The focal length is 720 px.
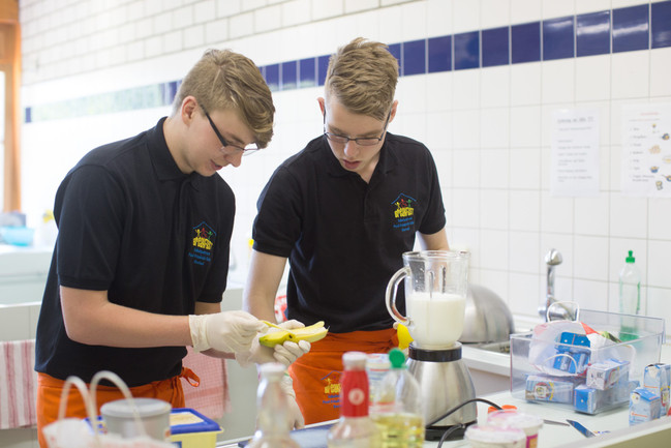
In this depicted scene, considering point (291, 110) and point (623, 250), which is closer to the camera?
point (623, 250)

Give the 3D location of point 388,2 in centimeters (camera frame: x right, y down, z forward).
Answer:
(27, -113, 368)

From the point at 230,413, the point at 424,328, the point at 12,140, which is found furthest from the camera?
the point at 12,140

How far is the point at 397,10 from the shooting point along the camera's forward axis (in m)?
3.63

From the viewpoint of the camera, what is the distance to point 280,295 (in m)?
3.63

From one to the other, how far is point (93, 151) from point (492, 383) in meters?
1.70

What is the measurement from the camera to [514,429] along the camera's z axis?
55.4 inches

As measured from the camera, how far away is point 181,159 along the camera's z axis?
6.00 ft

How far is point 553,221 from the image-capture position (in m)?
3.11

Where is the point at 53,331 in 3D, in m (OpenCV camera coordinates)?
(-0.69, 0.26, 1.77)

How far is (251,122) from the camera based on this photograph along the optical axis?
68.0 inches

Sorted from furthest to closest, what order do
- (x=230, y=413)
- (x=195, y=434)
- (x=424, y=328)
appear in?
(x=230, y=413)
(x=424, y=328)
(x=195, y=434)

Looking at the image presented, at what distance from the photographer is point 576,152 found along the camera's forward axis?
3012 millimetres

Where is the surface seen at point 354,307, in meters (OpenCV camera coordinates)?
(0.05, 0.24, 2.09)

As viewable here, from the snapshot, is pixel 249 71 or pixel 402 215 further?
pixel 402 215

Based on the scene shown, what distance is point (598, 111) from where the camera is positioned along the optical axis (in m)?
2.94

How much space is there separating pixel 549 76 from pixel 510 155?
382mm

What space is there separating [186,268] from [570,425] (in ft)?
3.43

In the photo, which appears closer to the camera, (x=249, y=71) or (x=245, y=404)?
(x=249, y=71)

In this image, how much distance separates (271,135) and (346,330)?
24.7 inches

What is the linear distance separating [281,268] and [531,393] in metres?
0.78

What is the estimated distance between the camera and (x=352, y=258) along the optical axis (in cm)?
208

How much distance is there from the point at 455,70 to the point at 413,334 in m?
2.01
